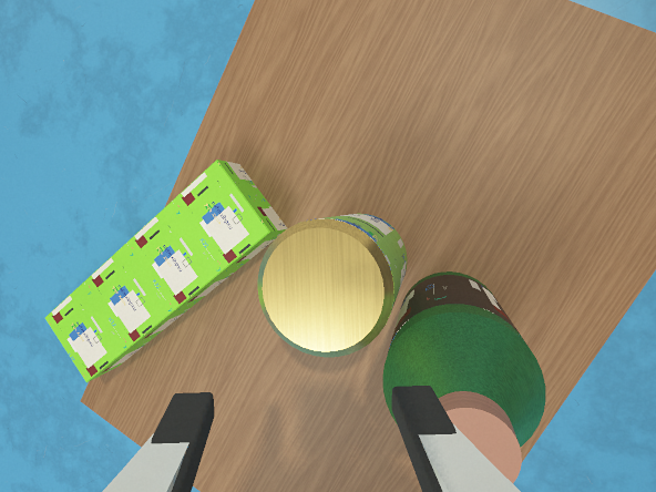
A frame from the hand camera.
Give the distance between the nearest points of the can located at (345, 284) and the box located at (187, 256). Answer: around 2.6 cm
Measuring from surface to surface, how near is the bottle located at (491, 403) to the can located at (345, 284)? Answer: around 0.7 cm
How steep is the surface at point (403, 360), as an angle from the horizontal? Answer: around 59°
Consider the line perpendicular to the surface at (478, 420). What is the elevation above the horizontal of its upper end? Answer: around 90°
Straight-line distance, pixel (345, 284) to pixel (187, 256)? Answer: around 15.4 cm
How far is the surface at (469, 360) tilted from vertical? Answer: around 31°
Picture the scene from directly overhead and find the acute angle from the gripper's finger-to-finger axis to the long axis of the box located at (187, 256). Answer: around 37°
